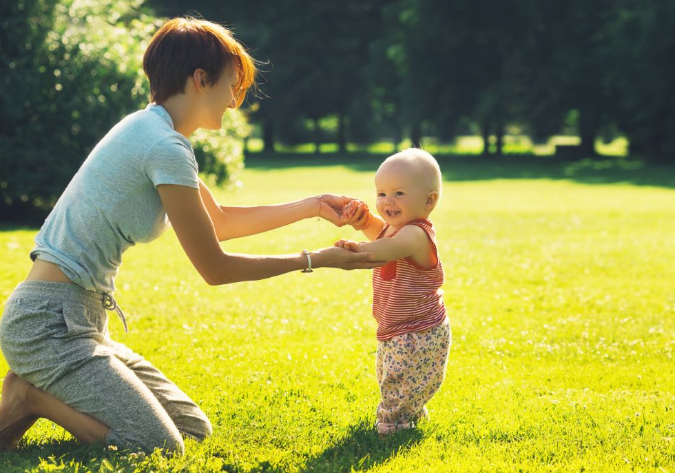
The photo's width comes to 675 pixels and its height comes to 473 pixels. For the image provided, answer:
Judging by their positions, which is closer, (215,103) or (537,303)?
(215,103)

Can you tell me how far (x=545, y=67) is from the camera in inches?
1901

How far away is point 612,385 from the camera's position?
6.25m

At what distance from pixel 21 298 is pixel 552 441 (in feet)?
10.5

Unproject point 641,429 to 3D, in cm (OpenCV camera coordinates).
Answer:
(193, 122, 516)

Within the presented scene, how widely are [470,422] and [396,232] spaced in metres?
1.37

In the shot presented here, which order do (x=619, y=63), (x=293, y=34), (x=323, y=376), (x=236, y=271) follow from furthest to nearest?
(x=293, y=34) → (x=619, y=63) → (x=323, y=376) → (x=236, y=271)

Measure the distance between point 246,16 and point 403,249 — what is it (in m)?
56.8

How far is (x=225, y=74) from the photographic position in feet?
14.7

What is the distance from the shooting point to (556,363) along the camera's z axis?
687 centimetres

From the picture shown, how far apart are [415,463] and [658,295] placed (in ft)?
21.0

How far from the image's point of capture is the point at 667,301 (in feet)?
31.2

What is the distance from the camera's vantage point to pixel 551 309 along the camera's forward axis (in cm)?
916

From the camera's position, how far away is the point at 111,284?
466 centimetres

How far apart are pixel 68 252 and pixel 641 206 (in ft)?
64.0

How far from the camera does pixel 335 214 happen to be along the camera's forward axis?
208 inches

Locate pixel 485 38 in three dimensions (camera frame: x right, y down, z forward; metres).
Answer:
(8.88, -11.91, 48.99)

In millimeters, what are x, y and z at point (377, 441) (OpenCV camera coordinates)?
(238, 1230, 4853)

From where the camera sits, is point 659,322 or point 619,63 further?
point 619,63

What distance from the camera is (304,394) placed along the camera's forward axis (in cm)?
586

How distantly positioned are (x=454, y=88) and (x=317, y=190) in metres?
26.1

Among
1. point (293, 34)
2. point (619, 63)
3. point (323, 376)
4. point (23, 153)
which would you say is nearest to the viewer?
point (323, 376)

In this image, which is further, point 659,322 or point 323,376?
point 659,322
